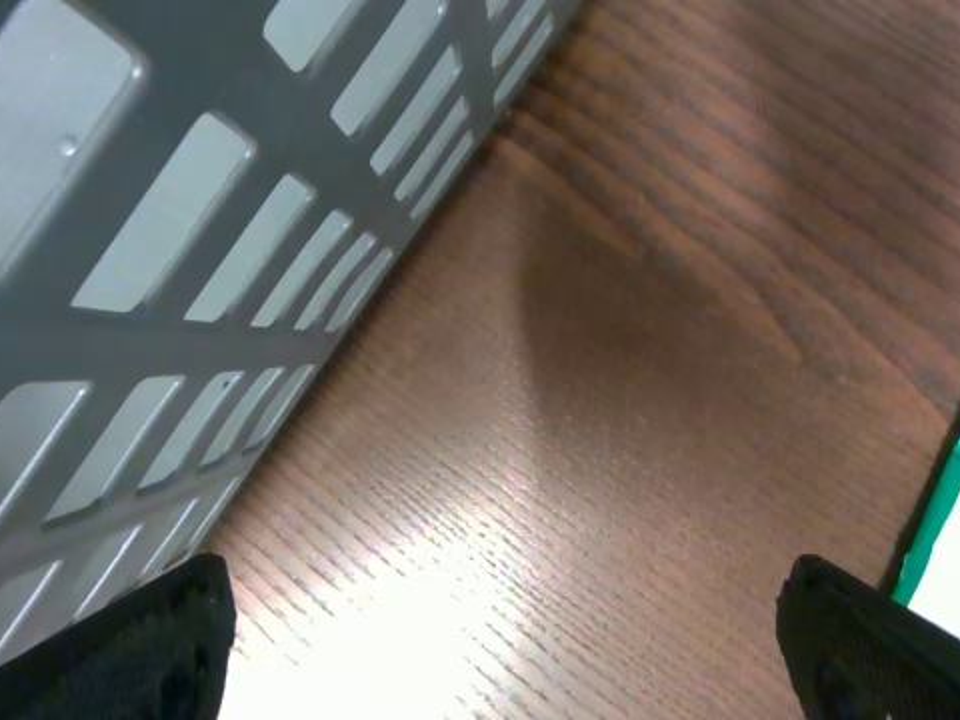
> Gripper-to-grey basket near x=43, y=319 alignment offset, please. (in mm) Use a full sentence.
Depth aside, aligning with the grey basket needs a move of 60 mm left and 40 mm up.
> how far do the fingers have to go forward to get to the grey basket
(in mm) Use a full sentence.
Projected onto the approach axis, the distance from the fingertips to the grey basket comes to 8 mm.
